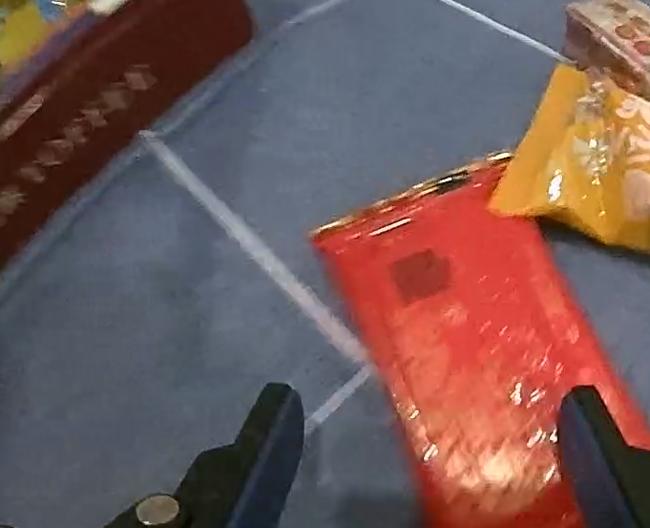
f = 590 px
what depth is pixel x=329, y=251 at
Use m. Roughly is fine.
About 0.18 m from the camera.
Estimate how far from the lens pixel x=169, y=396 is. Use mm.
The camera is 174 mm from pixel x=169, y=396.
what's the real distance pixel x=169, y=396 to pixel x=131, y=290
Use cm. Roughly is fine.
Looks like 4 cm.
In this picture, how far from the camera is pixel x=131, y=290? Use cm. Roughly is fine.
20 cm.
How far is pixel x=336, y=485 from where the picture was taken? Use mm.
Pixel x=336, y=485 sits about 152 mm away.
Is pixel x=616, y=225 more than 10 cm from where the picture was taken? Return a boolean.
true
